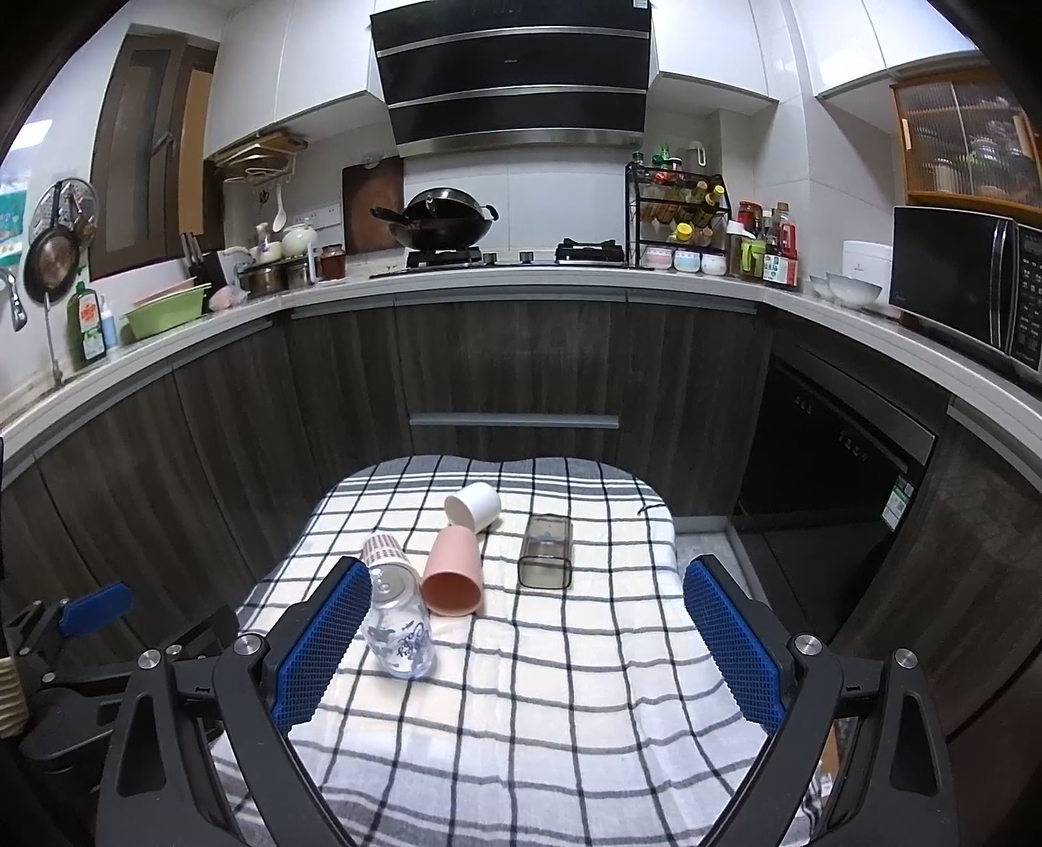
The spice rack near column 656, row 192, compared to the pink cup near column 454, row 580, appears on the right side in the image.
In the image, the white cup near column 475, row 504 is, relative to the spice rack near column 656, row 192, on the left.
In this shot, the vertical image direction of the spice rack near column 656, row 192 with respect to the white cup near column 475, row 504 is up.
